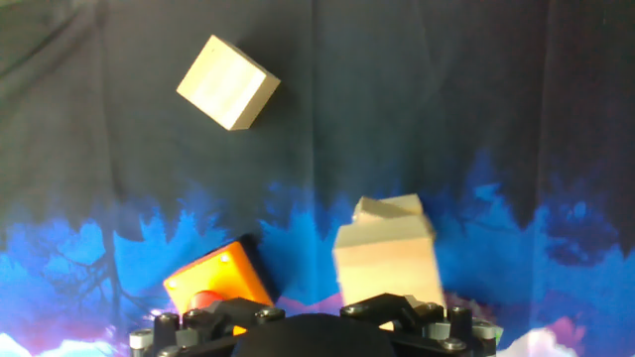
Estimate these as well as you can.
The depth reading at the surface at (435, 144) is 44 cm.
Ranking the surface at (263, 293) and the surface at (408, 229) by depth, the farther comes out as the surface at (263, 293).
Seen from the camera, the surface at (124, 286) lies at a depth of 50 cm.
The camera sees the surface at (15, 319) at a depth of 52 cm.
